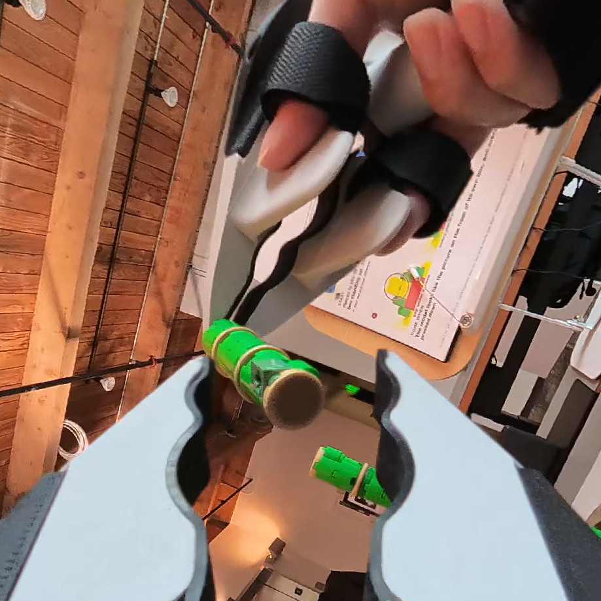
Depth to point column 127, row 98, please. 13.0 ft.
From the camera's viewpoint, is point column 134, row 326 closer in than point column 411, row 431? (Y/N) N.
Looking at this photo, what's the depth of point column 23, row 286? 11.3 ft.
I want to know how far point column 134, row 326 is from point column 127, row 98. 5.9 ft.
